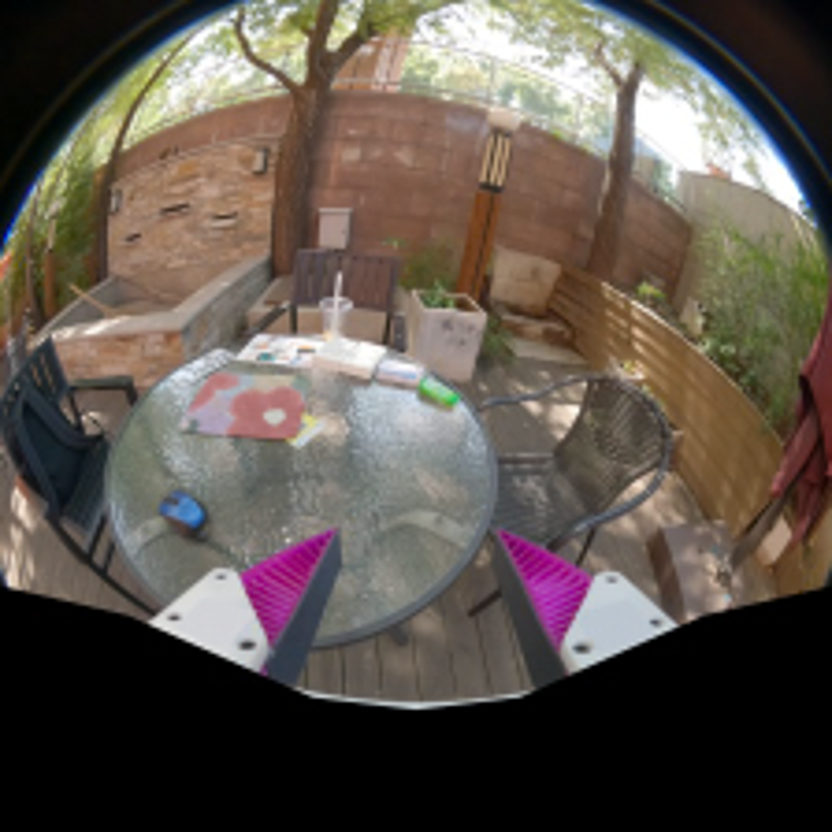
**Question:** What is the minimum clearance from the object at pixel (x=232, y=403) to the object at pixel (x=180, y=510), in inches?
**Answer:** about 6.8 inches

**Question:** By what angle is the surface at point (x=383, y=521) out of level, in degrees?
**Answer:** about 0°

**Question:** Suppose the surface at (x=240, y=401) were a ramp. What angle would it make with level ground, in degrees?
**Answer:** about 1°

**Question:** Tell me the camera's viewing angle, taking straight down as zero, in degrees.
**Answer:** about 52°

